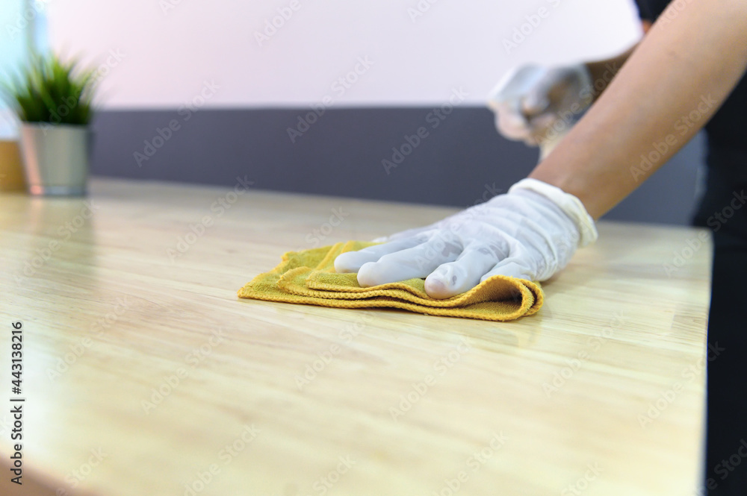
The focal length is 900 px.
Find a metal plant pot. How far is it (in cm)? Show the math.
Pixel: (55, 158)
Edges: (42, 122), (69, 195)
Size in pixels = √((69 - 42)² + (195 - 122)²) = 78 px
True size ≈ 10.1 cm
Distance = focal length · true size / size in pixels = 900 · 10.1 / 78 = 116.5 cm
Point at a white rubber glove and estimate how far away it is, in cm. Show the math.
Pixel: (482, 243)
Edges: (337, 270), (590, 218)
Size in pixels = √((590 - 337)² + (270 - 218)²) = 258 px
True size ≈ 20.8 cm
Distance = focal length · true size / size in pixels = 900 · 20.8 / 258 = 72.6 cm
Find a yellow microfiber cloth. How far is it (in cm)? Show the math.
Pixel: (402, 294)
Edges: (247, 283), (541, 303)
Size in pixels = √((541 - 247)² + (303 - 283)²) = 295 px
True size ≈ 21.9 cm
Distance = focal length · true size / size in pixels = 900 · 21.9 / 295 = 66.8 cm
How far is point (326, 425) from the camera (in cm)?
53.0
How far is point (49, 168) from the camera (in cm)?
117.5
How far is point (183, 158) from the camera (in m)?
1.498
